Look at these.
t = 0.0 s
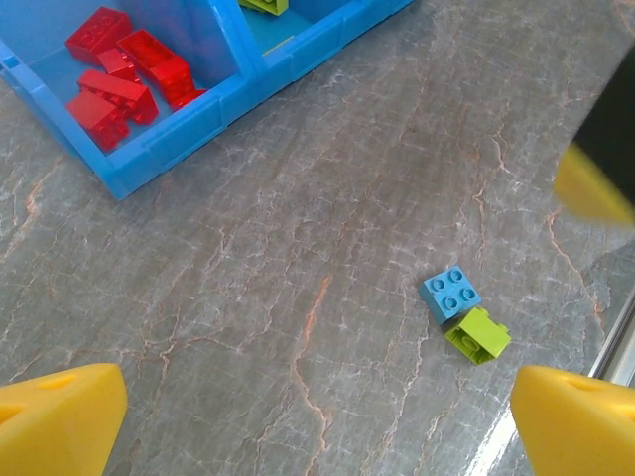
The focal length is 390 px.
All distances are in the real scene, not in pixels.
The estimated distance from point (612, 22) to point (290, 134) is 42.9 cm.
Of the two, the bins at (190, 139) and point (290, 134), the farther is point (290, 134).
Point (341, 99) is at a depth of 39.8 cm.
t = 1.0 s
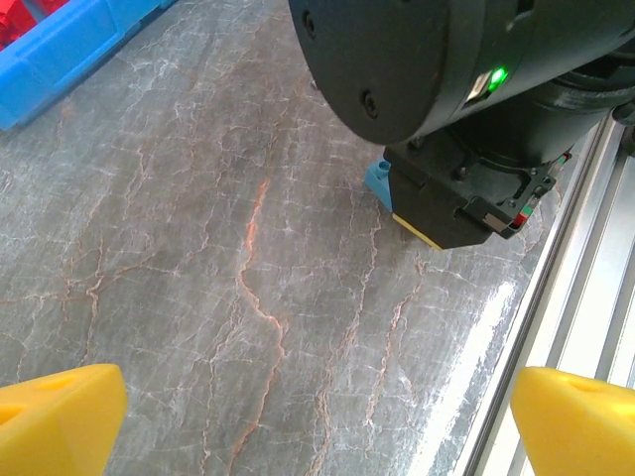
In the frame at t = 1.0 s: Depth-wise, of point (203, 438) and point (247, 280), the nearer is point (203, 438).
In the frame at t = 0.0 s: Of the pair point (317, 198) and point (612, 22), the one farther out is point (612, 22).
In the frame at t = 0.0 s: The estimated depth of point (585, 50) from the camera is 44.7 cm.
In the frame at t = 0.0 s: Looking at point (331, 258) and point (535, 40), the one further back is point (535, 40).
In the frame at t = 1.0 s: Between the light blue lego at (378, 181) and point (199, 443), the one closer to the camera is point (199, 443).
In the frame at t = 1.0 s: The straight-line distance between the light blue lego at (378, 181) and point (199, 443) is 19.4 cm.
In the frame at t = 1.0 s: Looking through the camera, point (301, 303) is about 24.9 cm away.
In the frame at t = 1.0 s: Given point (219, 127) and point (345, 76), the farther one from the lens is point (219, 127).
